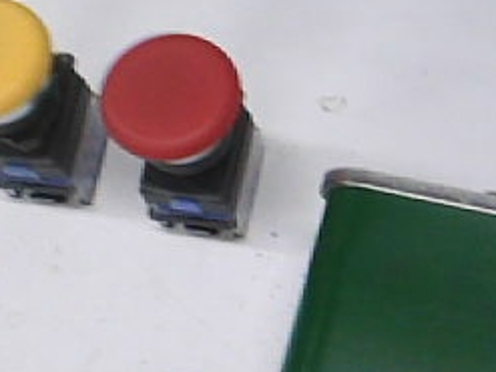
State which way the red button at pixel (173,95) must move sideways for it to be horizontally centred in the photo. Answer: right
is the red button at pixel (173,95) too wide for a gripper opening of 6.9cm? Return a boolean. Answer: false
